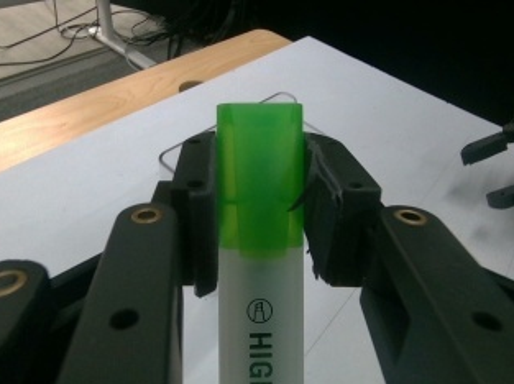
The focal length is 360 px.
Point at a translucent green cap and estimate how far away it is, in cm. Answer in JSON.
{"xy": [260, 127], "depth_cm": 9.9}
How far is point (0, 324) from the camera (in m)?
0.053
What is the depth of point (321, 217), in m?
0.092
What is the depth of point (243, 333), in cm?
10.7
